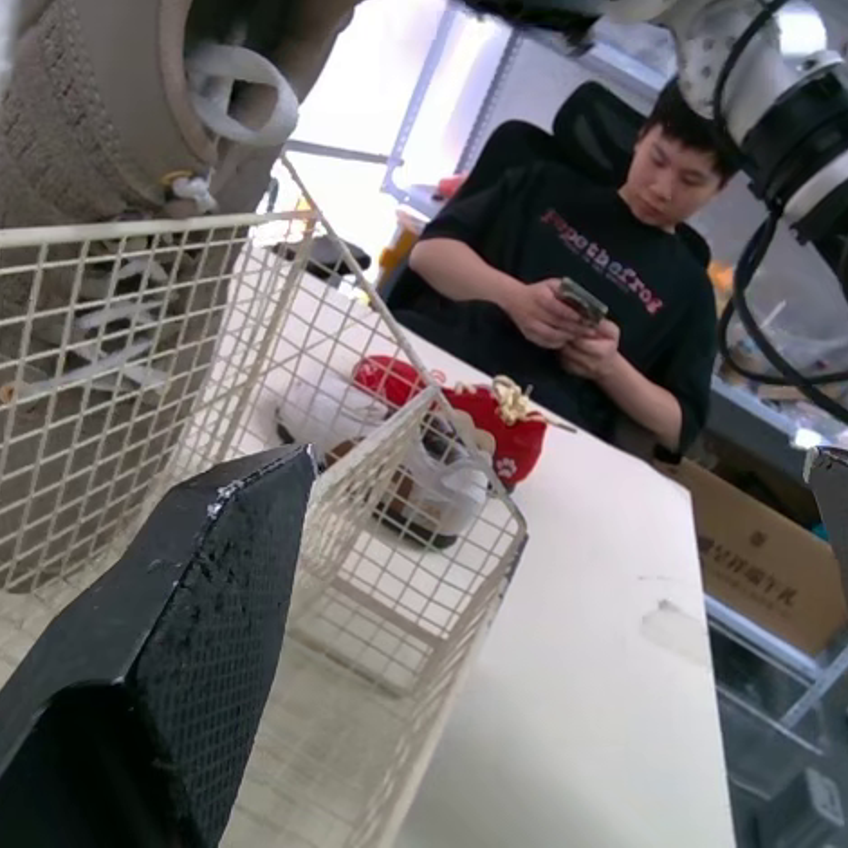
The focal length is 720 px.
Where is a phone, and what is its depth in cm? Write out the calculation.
Location: (592, 311)
Edge pixels: (561, 283), (601, 320)
Apparent span = sqrt((601 - 561)^2 + (320 - 283)^2) = 54 px
Real span ≈ 6.9 cm
Depth = focal length * real span / apparent span = 720 * 6.9 / 54 = 92.0 cm
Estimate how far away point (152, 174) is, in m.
0.19
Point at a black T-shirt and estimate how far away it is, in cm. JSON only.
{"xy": [543, 224], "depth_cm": 117.7}
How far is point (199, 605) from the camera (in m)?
0.07
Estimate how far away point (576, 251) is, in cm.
115.9
